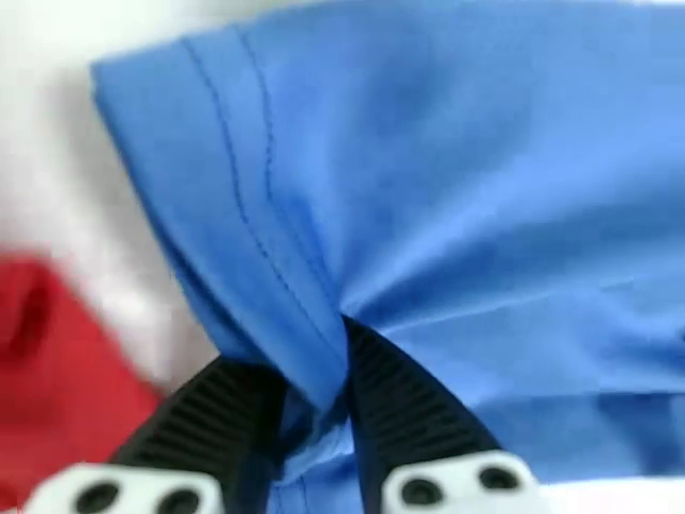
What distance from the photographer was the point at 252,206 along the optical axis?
0.103 m

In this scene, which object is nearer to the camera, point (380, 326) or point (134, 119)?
point (134, 119)

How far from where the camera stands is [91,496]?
7.2 centimetres

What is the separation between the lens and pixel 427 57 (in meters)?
0.093

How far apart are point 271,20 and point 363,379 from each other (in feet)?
0.232

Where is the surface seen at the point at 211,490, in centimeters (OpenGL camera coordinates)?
(-1.9, -3.4, -7.1)

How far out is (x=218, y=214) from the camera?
0.102m

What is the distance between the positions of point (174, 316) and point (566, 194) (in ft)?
0.336

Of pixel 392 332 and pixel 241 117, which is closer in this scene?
pixel 241 117

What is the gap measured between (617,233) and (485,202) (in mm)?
36

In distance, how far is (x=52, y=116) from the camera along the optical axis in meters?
0.092

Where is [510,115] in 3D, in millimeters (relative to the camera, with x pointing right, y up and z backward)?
(35, 29, -100)

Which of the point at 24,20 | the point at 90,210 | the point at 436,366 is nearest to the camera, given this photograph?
the point at 24,20

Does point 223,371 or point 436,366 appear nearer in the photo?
point 223,371

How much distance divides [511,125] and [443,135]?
14 mm

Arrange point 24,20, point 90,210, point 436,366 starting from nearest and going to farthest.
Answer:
1. point 24,20
2. point 90,210
3. point 436,366

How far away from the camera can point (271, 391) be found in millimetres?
100

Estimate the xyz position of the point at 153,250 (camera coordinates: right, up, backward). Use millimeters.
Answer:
(-44, 2, -115)

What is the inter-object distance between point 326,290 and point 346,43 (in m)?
0.055

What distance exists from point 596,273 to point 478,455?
65mm

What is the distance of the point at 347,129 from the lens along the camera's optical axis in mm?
100

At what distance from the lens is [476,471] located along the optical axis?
2.96 inches

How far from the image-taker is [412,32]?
0.091 m
